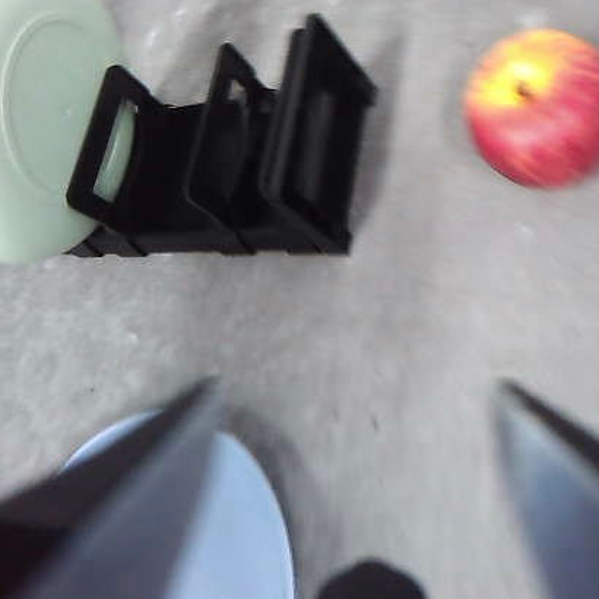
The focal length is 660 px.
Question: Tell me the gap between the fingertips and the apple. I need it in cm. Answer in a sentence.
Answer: The distance separating the apple from the fingertips is 21.5 cm.

